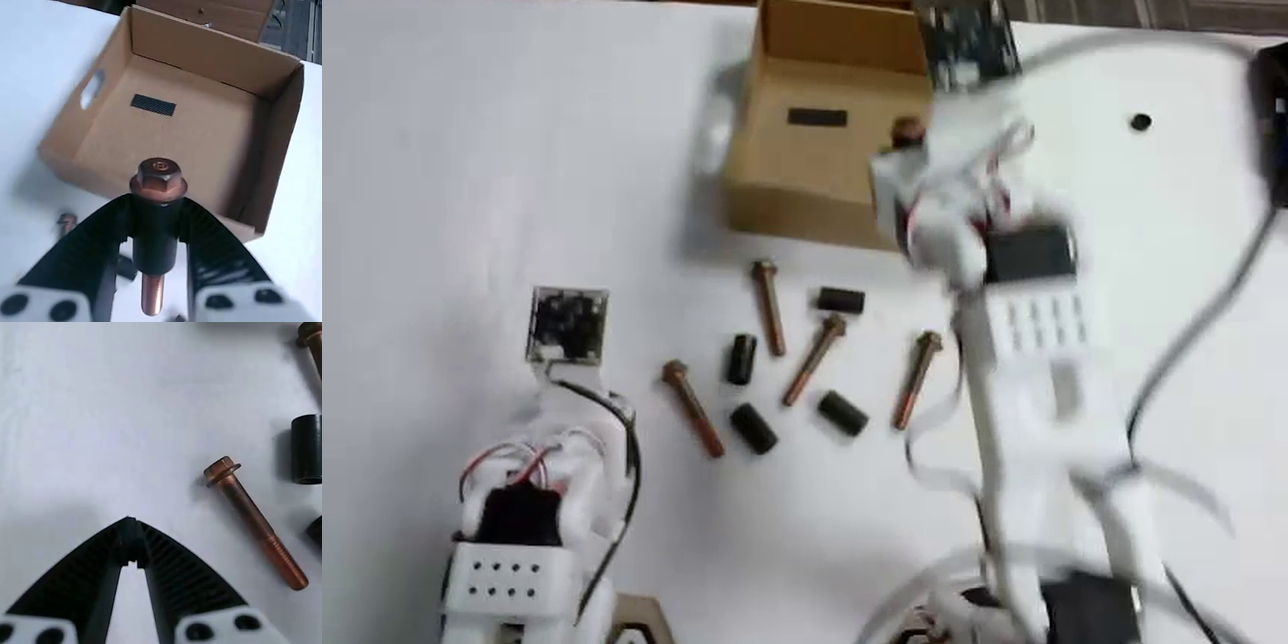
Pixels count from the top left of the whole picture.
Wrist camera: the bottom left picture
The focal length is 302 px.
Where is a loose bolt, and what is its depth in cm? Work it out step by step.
Location: (253, 524)
Endpoints: (213, 463), (307, 579)
Apparent size = √((307 − 213)² + (579 − 463)²) = 149 px
Actual size ≈ 7.2 cm
Depth = focal length × actual size / apparent size = 302 × 7.2 / 149 = 14.6 cm
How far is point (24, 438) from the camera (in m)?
0.177
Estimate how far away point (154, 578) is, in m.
0.097
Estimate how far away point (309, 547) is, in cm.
15.6
